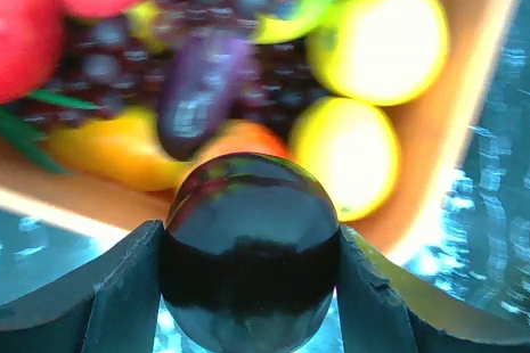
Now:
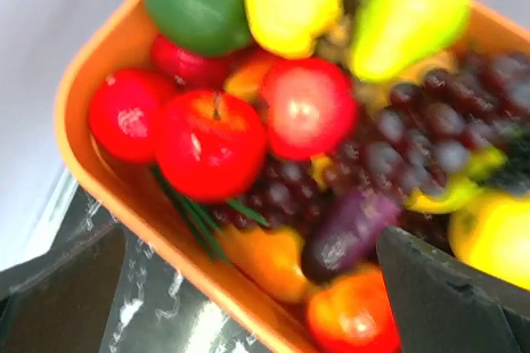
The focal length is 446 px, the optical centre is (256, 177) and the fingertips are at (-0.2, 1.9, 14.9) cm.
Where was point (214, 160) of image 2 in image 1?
out of view
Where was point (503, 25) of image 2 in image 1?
out of view
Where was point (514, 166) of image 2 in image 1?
out of view
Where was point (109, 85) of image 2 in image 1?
out of view
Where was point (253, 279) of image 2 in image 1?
[114, 179]
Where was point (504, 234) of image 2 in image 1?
[368, 40]
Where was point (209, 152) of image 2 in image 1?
out of view
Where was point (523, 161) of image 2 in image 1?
out of view
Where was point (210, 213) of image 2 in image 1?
[20, 118]
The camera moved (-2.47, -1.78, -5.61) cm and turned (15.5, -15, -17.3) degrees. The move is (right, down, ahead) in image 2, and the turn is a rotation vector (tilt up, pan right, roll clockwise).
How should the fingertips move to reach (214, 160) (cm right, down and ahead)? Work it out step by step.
Match in image 1: out of view, so can't triangulate
Depth by eye ≈ 28.4 cm
Right of the camera = (x - centre x) * depth / focal length = (214 - 256) * 28.4 / 446 = -2.7 cm
Down from the camera = (y - centre y) * depth / focal length = (160 - 177) * 28.4 / 446 = -1.1 cm
From the fingertips = (right, down, depth) - fingertips = (-2.7, -1.1, 28.4) - (-0.2, 1.9, 14.9) = (-2.5, -3.0, 13.5) cm
Is that point where the fingertips would close? no
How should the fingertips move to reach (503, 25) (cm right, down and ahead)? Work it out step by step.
Match in image 1: out of view, so can't triangulate
Depth by eye ≈ 30.3 cm
Right of the camera ≈ 17.0 cm
Down from the camera ≈ -10.4 cm
From the fingertips = (right, down, depth) - fingertips = (17.0, -10.4, 30.3) - (-0.2, 1.9, 14.9) = (17.2, -12.3, 15.4) cm
Is that point where the fingertips would close? no
